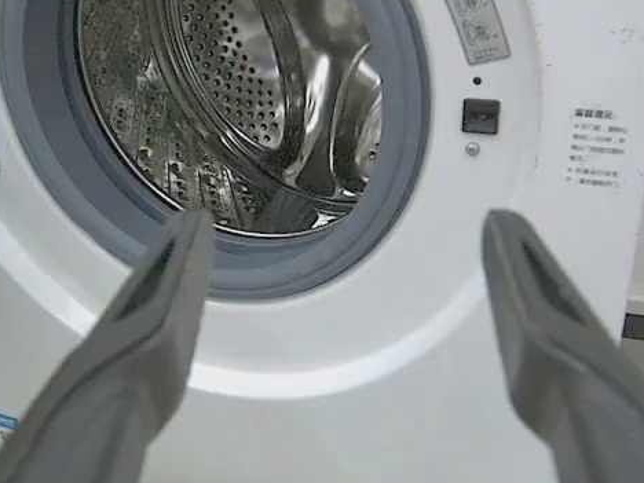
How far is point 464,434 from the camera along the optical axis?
0.51 meters

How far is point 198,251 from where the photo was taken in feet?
0.34

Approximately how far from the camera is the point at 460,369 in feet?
1.57

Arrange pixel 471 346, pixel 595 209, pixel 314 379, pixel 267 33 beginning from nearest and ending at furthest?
pixel 595 209
pixel 471 346
pixel 314 379
pixel 267 33

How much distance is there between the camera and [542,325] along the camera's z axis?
0.275 ft

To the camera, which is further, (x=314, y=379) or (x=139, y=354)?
(x=314, y=379)

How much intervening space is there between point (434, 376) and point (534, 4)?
0.865 feet

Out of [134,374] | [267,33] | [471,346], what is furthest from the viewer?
[267,33]

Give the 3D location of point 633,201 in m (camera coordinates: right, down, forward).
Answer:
(0.180, -0.023, 0.386)

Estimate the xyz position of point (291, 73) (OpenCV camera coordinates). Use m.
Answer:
(-0.038, -0.212, 0.839)

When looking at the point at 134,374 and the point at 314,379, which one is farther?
the point at 314,379

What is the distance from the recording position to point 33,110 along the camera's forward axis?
531 mm

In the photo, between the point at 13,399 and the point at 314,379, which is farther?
the point at 13,399

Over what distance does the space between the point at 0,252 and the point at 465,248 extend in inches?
15.66

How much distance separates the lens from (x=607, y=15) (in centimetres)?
34.5

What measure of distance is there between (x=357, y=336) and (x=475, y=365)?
9.2cm

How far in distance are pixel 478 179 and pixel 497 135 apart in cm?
3.3

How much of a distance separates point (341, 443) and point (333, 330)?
9.6 centimetres

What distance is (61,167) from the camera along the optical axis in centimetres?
54.9

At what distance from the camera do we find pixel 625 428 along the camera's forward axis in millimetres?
72

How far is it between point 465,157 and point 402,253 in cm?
8.6

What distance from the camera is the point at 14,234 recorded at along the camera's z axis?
595 millimetres

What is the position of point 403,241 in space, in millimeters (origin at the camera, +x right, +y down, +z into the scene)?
(58, -1, 471)
